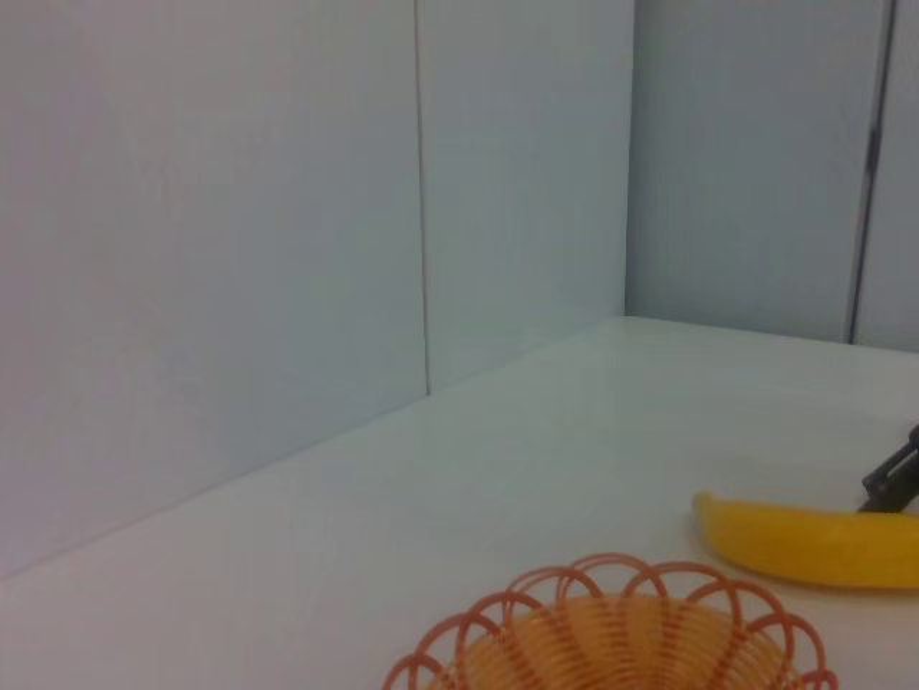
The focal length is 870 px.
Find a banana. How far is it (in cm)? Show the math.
Position in the image: (804, 544)
Edges: (802, 583), (809, 509)
Apparent span = √((809 - 802)² + (583 - 509)²) = 74 px
Actual span ≈ 4.1 cm
Depth = focal length × actual span / apparent span = 870 × 4.1 / 74 = 48.2 cm
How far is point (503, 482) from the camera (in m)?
0.62
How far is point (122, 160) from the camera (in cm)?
52.0
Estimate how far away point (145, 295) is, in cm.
54.7
